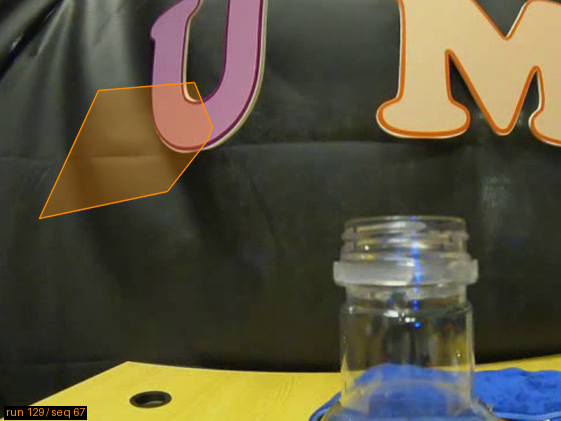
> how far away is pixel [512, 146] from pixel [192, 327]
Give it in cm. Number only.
50.9
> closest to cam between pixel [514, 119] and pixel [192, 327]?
pixel [514, 119]
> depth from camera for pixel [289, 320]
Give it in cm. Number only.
45.2
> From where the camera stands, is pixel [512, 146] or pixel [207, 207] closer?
pixel [512, 146]
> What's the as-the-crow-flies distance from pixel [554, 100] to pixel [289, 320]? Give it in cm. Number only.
48.4
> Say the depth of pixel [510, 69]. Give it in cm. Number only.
38.7
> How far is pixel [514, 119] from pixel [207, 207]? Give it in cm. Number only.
41.5
